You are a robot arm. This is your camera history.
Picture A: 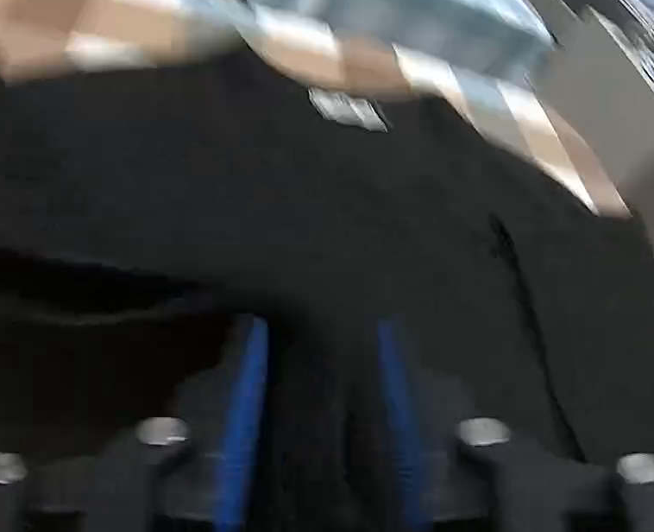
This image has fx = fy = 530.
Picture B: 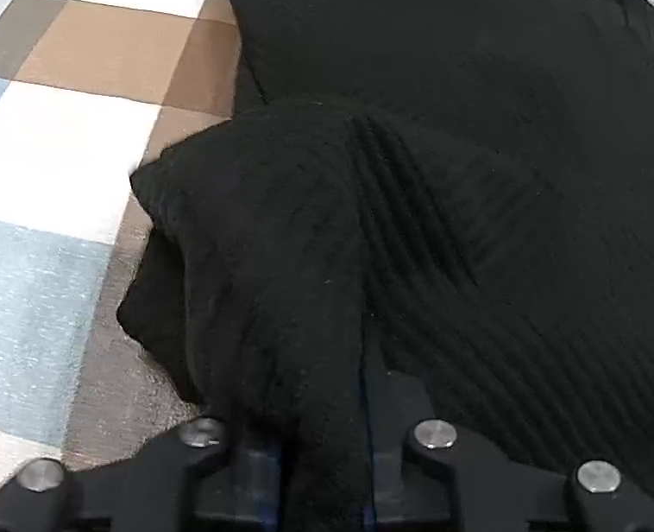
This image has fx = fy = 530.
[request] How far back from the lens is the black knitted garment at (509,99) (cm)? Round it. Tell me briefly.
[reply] Looks like 26 centimeters.
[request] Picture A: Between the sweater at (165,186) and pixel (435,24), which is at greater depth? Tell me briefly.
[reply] Pixel (435,24).
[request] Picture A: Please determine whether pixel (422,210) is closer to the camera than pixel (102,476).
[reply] Nope
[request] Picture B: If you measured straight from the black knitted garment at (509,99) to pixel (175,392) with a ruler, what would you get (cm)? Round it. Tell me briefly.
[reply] They're about 22 centimeters apart.
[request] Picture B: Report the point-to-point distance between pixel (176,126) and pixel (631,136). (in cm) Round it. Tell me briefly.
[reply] Just about 26 centimeters.
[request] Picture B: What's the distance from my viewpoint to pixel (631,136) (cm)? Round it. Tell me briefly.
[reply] The depth is 28 centimeters.
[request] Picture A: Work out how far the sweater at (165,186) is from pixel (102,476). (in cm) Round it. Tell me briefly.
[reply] Looks like 25 centimeters.
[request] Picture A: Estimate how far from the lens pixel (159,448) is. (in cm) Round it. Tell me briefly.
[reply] About 8 centimeters.
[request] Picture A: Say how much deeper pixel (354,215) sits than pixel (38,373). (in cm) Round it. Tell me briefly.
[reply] Depth difference is 15 centimeters.
